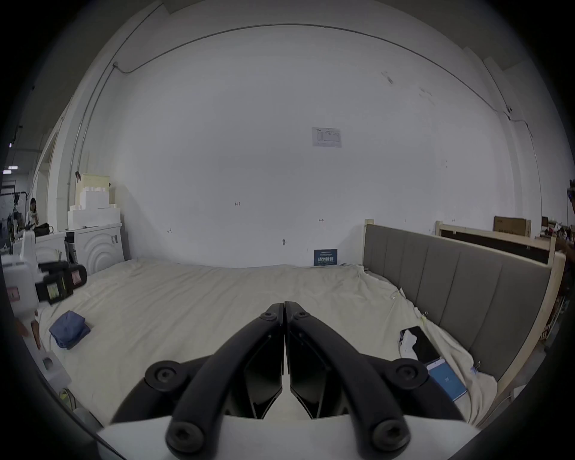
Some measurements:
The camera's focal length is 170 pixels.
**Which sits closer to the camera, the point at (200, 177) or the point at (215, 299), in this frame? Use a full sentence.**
Depth-wise, of the point at (200, 177) and the point at (215, 299), the nearer is the point at (215, 299).

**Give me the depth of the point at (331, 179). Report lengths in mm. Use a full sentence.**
The scene depth at the point at (331, 179) is 1180 millimetres.

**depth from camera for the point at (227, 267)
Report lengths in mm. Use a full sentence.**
The point at (227, 267) sits 1257 millimetres from the camera.

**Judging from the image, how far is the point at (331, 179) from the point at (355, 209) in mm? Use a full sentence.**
The direct distance between the point at (331, 179) and the point at (355, 209) works out to 282 millimetres.

